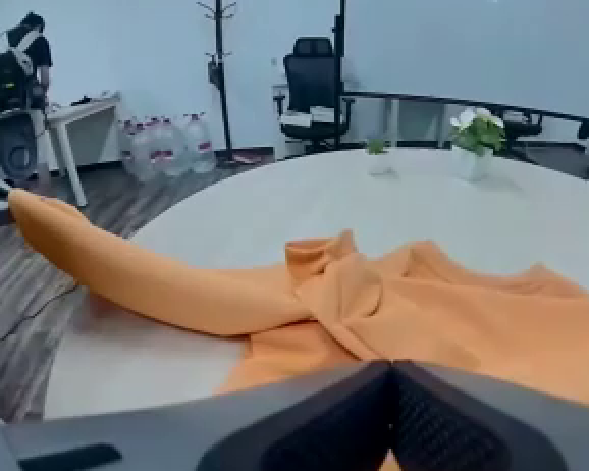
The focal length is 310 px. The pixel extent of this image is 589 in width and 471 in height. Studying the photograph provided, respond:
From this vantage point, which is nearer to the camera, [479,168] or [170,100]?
[479,168]

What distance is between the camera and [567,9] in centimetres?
62.6

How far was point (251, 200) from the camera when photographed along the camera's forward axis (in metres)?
0.57

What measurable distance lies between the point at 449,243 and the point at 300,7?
2997mm

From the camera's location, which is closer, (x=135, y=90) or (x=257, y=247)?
(x=257, y=247)

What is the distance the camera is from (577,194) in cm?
46.2

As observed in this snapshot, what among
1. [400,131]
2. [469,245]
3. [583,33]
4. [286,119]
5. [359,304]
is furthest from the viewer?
[400,131]

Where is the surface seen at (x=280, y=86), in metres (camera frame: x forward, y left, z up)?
(2.750, 0.185, 1.375)

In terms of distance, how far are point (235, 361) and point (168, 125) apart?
3111 mm

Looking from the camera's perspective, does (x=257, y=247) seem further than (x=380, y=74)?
No

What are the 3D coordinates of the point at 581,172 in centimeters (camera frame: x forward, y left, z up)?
(234.3, -309.2, 68.3)

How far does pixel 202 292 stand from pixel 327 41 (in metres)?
2.81

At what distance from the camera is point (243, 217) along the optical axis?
51.2cm

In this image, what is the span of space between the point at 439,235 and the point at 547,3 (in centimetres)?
107.9

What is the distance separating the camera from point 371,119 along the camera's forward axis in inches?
120.33

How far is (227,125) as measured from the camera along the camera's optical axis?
9.930 feet

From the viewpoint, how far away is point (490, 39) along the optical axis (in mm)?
835

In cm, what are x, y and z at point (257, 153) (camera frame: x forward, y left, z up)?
(319.2, 39.6, 83.0)

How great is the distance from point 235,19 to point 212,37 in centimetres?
26.9

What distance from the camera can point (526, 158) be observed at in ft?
8.59

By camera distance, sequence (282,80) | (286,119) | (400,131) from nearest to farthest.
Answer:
(286,119) < (282,80) < (400,131)

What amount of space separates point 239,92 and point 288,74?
57.0 cm

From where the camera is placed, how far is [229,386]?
0.805 feet
